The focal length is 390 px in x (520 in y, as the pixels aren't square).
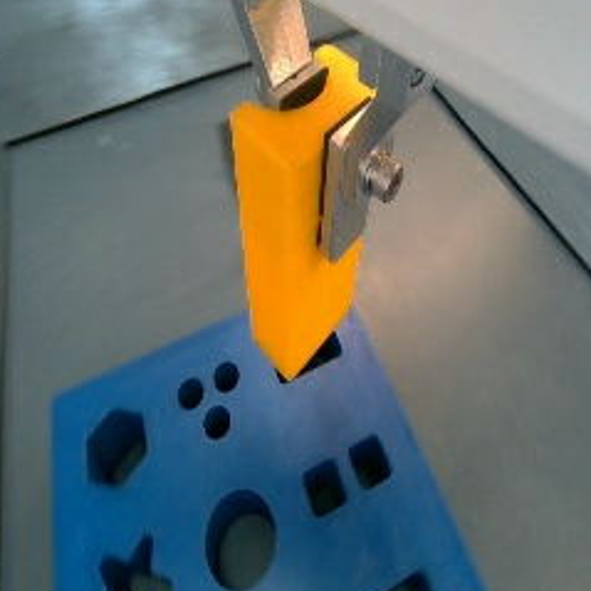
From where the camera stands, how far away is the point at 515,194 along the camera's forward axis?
16.89 inches

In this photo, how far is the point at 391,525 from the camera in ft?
0.768

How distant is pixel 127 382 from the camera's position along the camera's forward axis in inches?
11.01

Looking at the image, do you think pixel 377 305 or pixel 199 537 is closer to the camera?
pixel 199 537

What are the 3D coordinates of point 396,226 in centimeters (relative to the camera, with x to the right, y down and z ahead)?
(10.7, -5.5, 41.1)

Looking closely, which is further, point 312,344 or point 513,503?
point 513,503

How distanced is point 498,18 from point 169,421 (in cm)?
25.7

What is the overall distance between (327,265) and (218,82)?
1.473 ft

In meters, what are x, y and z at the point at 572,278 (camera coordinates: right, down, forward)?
(0.270, -0.013, 0.377)

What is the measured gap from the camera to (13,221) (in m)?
0.423

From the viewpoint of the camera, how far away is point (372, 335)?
0.352 meters

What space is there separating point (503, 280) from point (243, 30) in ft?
1.123

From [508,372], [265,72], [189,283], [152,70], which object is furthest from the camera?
[152,70]

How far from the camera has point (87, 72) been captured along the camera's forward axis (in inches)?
20.84

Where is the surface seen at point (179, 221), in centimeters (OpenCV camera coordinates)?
(-12.7, -6.1, 42.0)

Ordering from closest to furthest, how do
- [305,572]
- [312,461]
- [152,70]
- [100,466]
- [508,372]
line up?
1. [305,572]
2. [312,461]
3. [100,466]
4. [508,372]
5. [152,70]

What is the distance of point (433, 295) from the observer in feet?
1.213

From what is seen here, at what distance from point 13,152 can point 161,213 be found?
0.224m

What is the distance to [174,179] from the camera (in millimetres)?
450

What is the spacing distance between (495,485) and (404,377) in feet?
0.295

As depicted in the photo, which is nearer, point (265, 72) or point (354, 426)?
point (265, 72)

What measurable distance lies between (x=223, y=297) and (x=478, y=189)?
0.968 ft

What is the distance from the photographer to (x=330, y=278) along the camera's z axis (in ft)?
0.557
